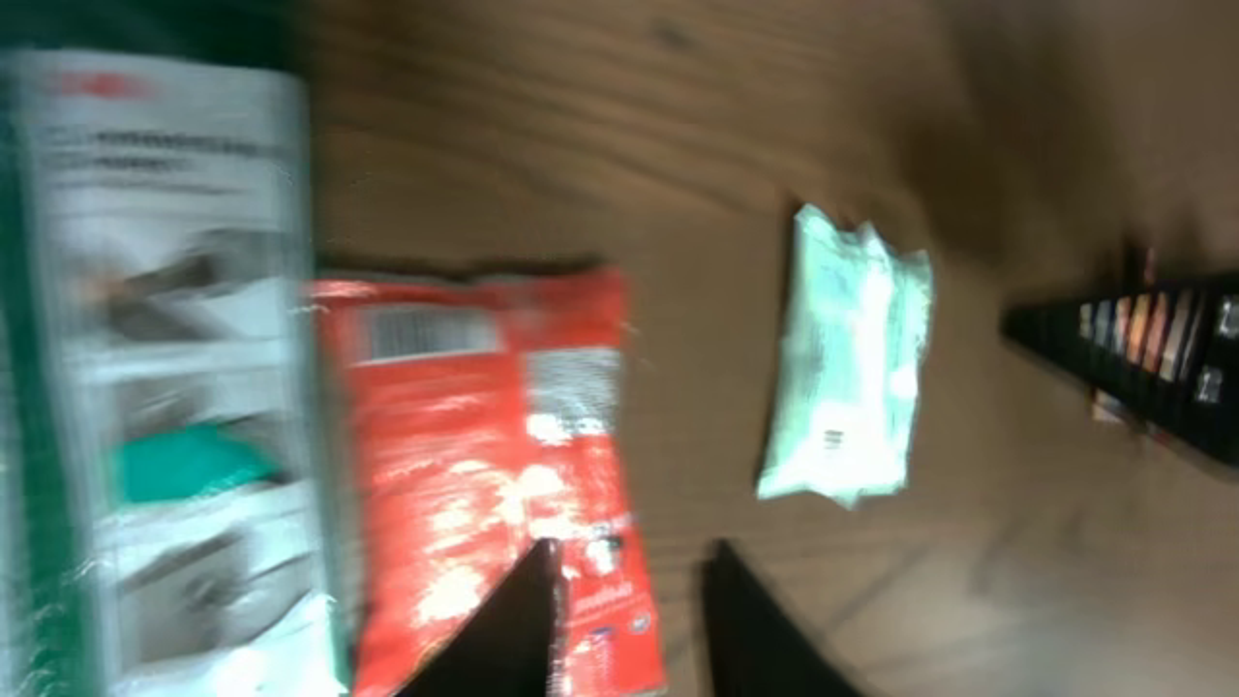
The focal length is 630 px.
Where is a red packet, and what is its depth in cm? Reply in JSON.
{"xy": [479, 364], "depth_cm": 20.9}
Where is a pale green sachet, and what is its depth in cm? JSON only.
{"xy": [862, 289], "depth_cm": 29.8}
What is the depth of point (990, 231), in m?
0.379
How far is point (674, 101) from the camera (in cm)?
28.0
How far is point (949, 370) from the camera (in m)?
0.364
